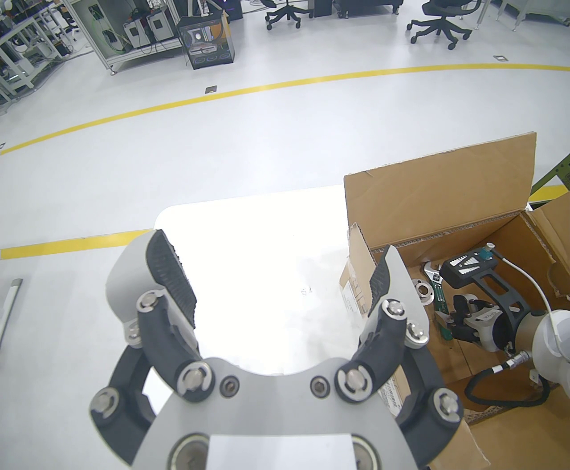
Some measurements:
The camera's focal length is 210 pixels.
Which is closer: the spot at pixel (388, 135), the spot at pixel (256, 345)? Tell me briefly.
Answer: Closer: the spot at pixel (256, 345)
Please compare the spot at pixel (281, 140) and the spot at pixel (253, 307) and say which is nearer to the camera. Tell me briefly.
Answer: The spot at pixel (253, 307) is nearer.
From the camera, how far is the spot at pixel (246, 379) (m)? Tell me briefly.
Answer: The depth is 0.06 meters.
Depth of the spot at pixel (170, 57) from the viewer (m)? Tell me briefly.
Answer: Close to 2.44 meters.
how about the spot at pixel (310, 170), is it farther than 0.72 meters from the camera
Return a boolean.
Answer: True
